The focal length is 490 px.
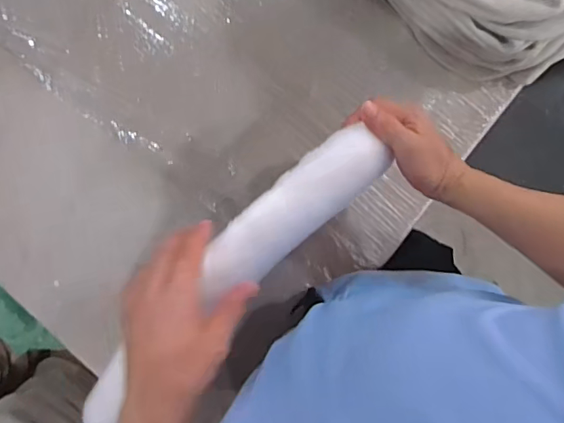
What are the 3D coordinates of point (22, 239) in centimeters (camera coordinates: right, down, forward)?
(-39.1, 4.0, 71.9)

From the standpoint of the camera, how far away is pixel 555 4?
569 millimetres

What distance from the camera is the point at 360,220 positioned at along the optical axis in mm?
698

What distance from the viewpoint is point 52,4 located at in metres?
0.72

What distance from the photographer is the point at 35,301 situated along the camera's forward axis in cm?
71.6

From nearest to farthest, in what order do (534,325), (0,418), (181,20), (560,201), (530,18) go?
(534,325) < (560,201) < (530,18) < (181,20) < (0,418)

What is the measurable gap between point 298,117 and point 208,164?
148 millimetres

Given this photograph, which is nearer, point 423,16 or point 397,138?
point 397,138

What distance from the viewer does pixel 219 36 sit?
714 millimetres

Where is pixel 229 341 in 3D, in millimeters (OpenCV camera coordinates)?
(-46, 111, 437)

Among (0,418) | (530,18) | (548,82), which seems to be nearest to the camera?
(530,18)

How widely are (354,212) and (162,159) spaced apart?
0.949 feet

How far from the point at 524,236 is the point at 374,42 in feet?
1.16

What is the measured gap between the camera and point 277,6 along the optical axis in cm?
71.5

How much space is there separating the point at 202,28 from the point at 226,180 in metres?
0.24

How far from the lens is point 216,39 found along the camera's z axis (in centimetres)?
71.4

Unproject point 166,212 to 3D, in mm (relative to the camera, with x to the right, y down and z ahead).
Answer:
(-171, -1, 710)

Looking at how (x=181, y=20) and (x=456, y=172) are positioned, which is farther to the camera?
(x=181, y=20)

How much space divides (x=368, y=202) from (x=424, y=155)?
0.21m

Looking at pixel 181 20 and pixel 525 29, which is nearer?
pixel 525 29

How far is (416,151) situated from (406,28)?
27.3cm

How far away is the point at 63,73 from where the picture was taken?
0.72 m

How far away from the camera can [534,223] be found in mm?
464
